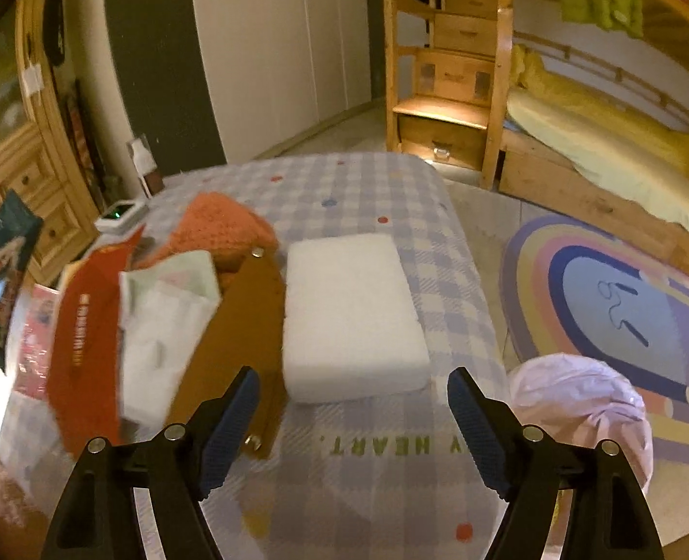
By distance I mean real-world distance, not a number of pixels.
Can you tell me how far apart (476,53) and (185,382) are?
1.905 metres

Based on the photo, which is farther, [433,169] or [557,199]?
[557,199]

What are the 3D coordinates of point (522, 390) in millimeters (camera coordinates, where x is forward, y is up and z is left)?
(317, -140, -230)

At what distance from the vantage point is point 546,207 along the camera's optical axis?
1000 mm

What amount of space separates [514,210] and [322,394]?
1132mm

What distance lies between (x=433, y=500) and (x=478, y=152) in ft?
4.418

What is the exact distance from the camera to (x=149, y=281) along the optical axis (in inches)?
6.14

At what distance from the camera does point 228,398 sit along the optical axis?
87 millimetres

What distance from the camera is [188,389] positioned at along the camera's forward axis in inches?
5.07

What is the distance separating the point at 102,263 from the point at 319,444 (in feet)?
0.635

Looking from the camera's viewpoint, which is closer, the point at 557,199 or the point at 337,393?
the point at 337,393

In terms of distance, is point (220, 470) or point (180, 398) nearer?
point (220, 470)

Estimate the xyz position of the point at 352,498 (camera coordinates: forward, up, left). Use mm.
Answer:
(109, -98, -3)

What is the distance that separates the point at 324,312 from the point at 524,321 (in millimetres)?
690

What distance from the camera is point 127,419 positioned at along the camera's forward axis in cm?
12.7

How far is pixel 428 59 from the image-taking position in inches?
44.50

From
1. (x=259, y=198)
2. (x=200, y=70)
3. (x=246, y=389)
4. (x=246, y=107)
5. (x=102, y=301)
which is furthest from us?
(x=246, y=107)

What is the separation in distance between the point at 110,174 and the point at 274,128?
861 millimetres

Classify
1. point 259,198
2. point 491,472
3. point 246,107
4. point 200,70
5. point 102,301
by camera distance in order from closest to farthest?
point 491,472 < point 102,301 < point 259,198 < point 200,70 < point 246,107

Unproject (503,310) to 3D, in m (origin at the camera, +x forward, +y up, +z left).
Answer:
(0.686, -0.074, -0.405)

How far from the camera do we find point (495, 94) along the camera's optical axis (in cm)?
83.8

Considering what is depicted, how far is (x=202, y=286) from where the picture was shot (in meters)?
0.172

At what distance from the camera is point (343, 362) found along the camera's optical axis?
13.0 cm
